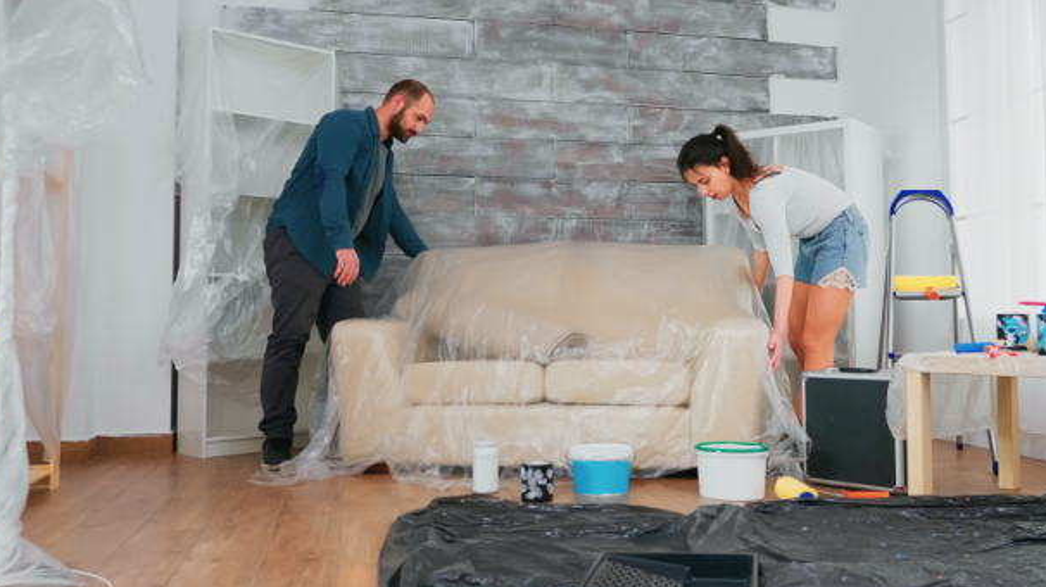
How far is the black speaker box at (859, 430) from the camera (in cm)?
266.4
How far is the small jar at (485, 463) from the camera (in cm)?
254.3
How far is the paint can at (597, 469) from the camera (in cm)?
249.8
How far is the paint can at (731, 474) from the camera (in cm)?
244.7
